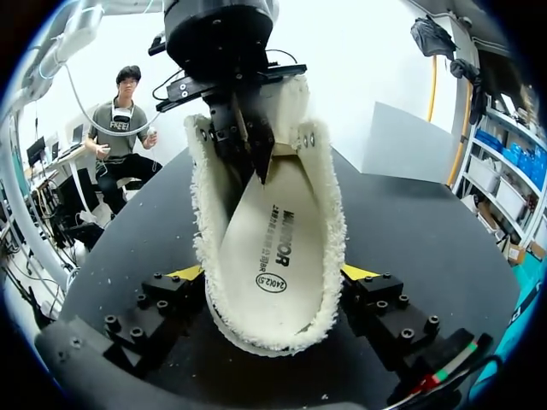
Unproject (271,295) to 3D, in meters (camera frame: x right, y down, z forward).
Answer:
(-0.002, 0.050, 0.088)

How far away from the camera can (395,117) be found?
247 millimetres

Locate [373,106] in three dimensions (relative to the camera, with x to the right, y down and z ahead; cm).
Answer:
(16.9, -16.6, 24.1)

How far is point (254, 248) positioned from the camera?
11.0cm

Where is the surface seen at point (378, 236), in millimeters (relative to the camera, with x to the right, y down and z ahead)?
(114, 36, 174)

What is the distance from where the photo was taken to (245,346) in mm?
64

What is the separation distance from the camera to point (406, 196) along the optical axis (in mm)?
255

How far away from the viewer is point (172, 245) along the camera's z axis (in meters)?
0.15

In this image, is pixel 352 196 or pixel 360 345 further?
pixel 352 196

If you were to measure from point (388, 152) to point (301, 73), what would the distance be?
0.25m

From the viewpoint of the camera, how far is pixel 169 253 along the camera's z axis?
13.9 cm

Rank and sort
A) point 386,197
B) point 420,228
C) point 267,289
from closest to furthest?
point 267,289, point 420,228, point 386,197

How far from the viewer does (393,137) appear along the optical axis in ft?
0.89

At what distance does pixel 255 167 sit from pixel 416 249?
19.6cm

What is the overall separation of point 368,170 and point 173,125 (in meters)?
1.68

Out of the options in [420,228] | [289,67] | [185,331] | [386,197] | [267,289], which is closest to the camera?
[185,331]

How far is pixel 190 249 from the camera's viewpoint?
145 mm

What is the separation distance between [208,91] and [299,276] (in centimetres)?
15.0

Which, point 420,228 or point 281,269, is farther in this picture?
point 420,228

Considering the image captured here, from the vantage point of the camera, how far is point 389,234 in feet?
0.58

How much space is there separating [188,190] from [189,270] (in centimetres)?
16.1

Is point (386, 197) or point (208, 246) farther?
point (386, 197)

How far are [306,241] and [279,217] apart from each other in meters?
0.03
